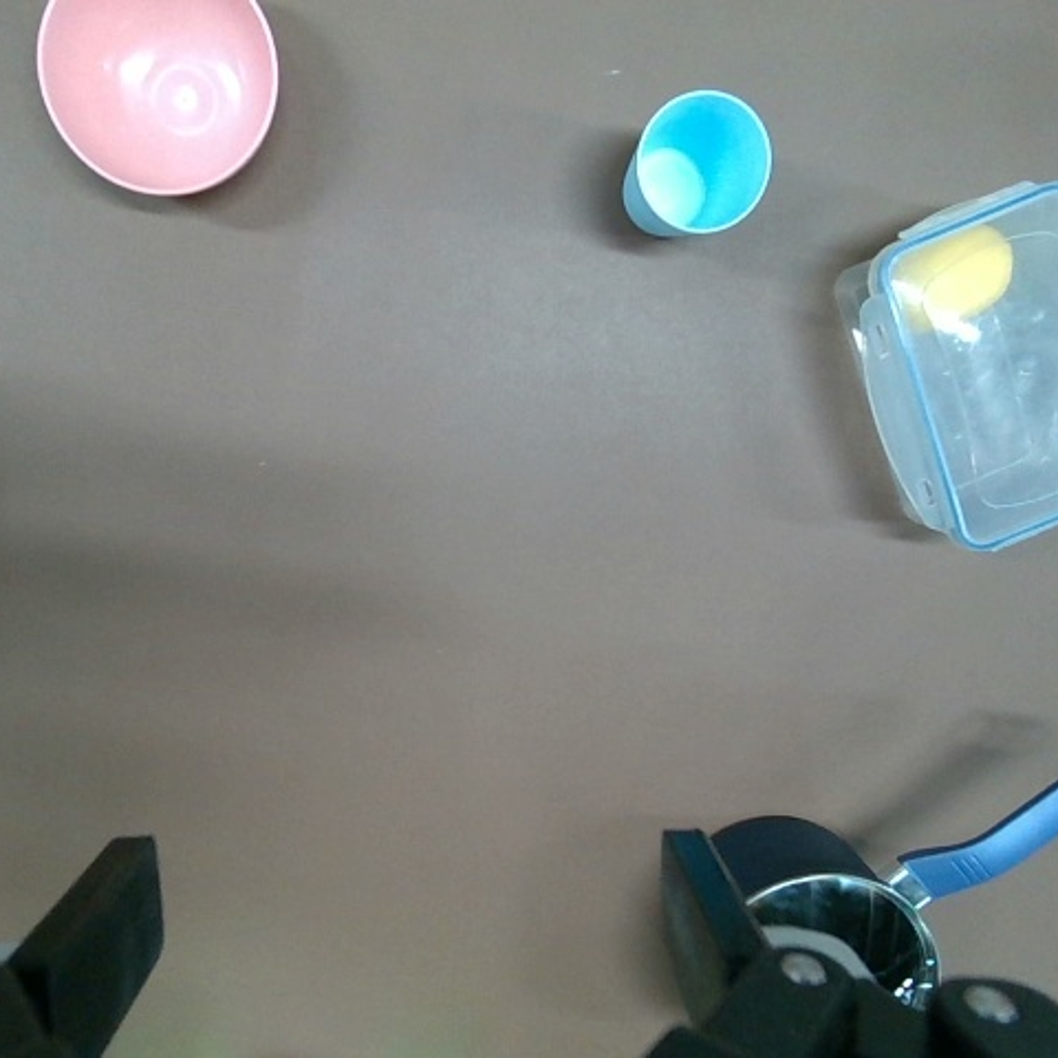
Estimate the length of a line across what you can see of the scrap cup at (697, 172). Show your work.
True span ≈ 8.3 cm
Opposite edges: (697, 91), (697, 232)
Span in pixels = 232 - 91 = 141 px
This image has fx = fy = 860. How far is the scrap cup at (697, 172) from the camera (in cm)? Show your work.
Depth = focal length * true span / span in pixels = 860 * 8.3 / 141 = 50.6 cm
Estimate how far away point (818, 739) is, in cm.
63.3
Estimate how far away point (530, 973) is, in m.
0.661
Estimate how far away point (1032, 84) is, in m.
0.551
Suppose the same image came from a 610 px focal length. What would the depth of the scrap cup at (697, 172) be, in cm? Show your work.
Depth = focal length * true span / span in pixels = 610 * 8.3 / 141 = 35.9 cm
